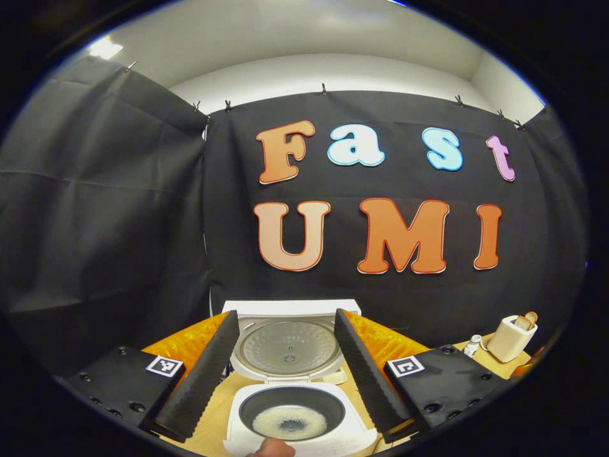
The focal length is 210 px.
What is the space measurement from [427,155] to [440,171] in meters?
0.090

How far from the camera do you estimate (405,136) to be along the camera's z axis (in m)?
0.709

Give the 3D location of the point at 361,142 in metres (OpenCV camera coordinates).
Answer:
(0.249, -0.408, 0.761)

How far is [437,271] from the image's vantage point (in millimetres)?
631

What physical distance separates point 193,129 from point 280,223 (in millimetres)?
791

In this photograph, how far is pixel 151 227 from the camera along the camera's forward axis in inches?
23.66

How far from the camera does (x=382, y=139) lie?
736mm

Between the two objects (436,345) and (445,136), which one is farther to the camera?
(445,136)

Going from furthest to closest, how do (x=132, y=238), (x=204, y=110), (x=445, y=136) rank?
(x=204, y=110), (x=445, y=136), (x=132, y=238)

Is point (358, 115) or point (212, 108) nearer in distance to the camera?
point (358, 115)

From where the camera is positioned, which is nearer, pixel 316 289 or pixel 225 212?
pixel 316 289

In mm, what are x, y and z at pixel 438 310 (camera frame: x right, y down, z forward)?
(527, 354, 601)

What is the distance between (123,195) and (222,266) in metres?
0.616

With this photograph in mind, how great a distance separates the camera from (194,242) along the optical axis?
86.3 centimetres

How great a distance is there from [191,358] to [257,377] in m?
0.382

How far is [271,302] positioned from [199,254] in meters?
0.734

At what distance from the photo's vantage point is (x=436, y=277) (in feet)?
2.059

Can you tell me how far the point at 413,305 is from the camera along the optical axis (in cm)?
64.5

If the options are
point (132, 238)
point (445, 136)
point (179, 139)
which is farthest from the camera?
point (179, 139)

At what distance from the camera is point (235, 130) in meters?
0.948

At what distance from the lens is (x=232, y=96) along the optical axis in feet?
3.249

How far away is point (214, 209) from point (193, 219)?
0.399 feet

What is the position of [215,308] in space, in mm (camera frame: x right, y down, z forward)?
(-472, 492, 942)
